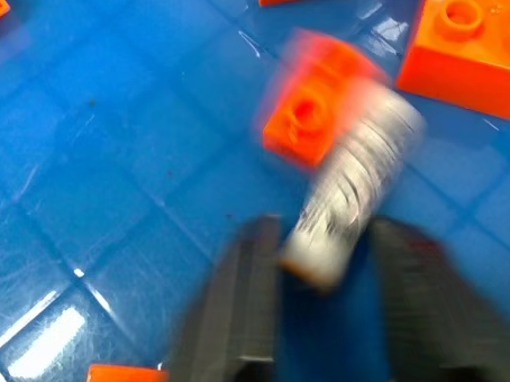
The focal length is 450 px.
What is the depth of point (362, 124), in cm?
10.8
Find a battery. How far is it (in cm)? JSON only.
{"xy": [349, 189], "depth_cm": 10.2}
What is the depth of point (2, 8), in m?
0.134
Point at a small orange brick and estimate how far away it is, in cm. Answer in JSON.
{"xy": [307, 116], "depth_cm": 11.0}
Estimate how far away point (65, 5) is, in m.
0.138
